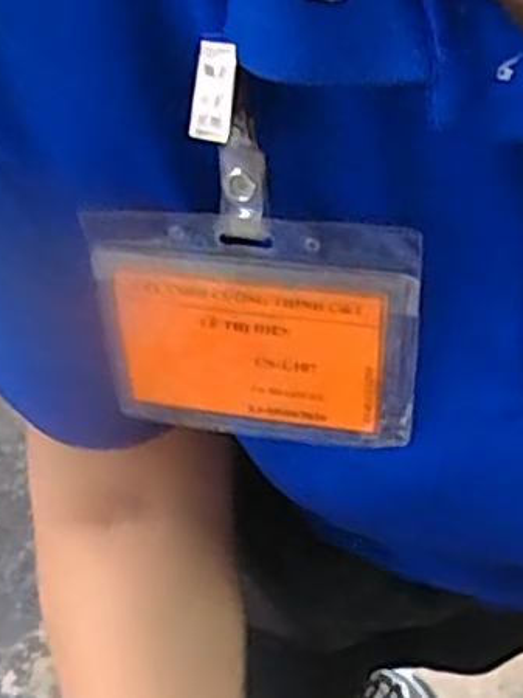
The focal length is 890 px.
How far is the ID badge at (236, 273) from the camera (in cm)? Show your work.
Edge pixels: (234, 46), (234, 436)
Physical span ~ 11.5 cm
Span in pixels = 436 - 46 = 390 px
Distance from the camera = focal length * physical span / span in pixels = 890 * 11.5 / 390 = 26.2 cm
